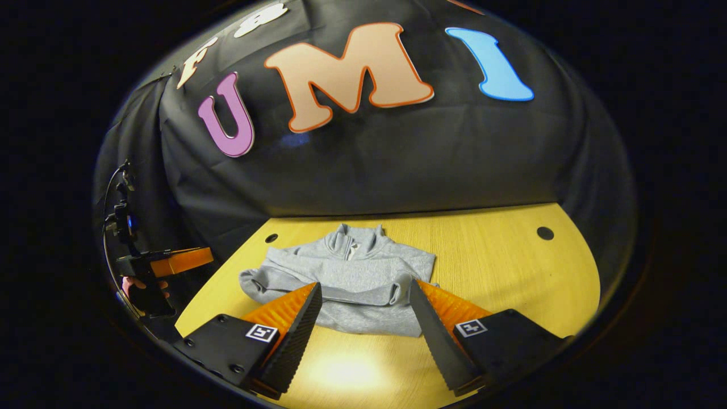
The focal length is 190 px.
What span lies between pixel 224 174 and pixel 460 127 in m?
0.818

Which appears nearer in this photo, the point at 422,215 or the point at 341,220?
the point at 422,215

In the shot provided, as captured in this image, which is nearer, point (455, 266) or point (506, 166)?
point (455, 266)

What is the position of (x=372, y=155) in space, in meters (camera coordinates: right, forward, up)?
(0.022, 0.446, 0.156)

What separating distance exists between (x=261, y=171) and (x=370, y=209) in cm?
38.9

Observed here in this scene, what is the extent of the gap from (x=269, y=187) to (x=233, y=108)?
0.343 meters

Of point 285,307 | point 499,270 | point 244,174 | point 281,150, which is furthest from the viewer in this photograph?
point 244,174

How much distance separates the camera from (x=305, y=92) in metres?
0.361

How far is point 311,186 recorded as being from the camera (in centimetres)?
53.7

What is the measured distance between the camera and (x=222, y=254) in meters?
0.716

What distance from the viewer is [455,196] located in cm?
45.0

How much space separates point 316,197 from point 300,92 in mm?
360

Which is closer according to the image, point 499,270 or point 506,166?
point 499,270

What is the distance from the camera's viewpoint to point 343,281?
342mm

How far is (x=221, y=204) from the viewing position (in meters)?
0.627

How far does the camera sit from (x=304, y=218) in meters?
0.638

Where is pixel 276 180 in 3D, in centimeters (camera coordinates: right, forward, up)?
(-29.1, 54.8, 10.7)

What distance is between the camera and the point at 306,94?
1.193 ft

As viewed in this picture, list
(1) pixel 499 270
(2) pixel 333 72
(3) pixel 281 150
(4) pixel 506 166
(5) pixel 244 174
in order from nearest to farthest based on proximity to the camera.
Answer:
(1) pixel 499 270 → (2) pixel 333 72 → (4) pixel 506 166 → (3) pixel 281 150 → (5) pixel 244 174

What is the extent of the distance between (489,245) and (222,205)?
0.963m

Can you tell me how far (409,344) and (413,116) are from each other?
1.687 ft

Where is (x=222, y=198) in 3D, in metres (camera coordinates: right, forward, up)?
(-0.617, 0.621, 0.054)

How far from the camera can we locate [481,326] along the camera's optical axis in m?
0.057
